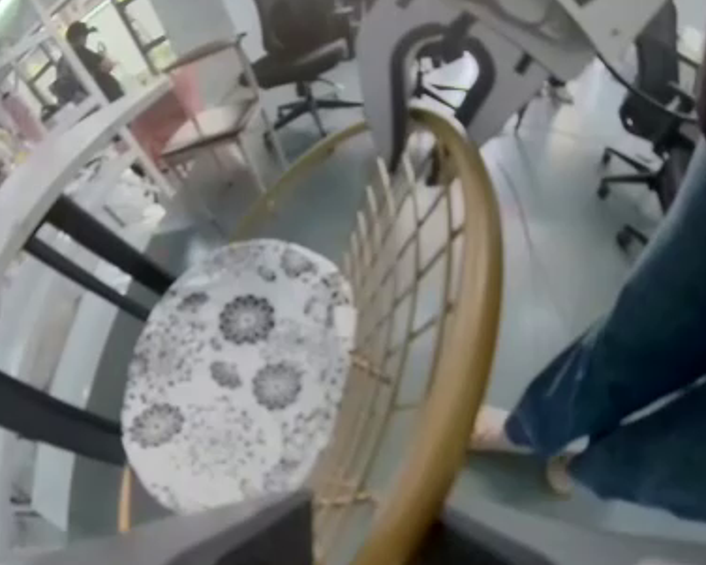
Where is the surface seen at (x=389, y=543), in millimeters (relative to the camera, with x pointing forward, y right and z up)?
(55, 10, -69)

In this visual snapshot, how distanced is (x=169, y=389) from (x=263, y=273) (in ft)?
0.781

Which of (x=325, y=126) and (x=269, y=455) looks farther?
(x=325, y=126)

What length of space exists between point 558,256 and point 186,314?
131.8cm

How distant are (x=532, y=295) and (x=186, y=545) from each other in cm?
118.6

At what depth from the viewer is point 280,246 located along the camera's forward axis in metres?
0.439

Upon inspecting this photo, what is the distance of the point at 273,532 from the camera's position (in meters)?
0.061

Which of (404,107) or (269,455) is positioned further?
(269,455)

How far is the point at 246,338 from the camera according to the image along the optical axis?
1.340 feet

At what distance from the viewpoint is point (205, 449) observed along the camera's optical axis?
30.6cm

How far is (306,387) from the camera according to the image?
1.121 ft

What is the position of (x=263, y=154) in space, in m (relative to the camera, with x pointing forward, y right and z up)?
(1.589, -0.500, 0.748)

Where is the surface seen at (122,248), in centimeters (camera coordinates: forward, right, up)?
(44.1, -41.4, 8.2)

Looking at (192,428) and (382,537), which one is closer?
(382,537)

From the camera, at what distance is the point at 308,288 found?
1.335 ft

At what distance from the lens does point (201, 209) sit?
1.400 meters

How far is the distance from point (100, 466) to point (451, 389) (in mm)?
1271

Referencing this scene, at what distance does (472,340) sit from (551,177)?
5.546 feet

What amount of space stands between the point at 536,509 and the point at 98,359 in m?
1.749

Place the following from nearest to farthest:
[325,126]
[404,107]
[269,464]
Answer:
[404,107]
[269,464]
[325,126]

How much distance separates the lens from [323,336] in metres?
0.376

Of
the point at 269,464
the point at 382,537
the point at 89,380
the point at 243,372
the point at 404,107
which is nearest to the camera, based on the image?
the point at 382,537

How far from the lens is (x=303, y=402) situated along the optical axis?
330mm
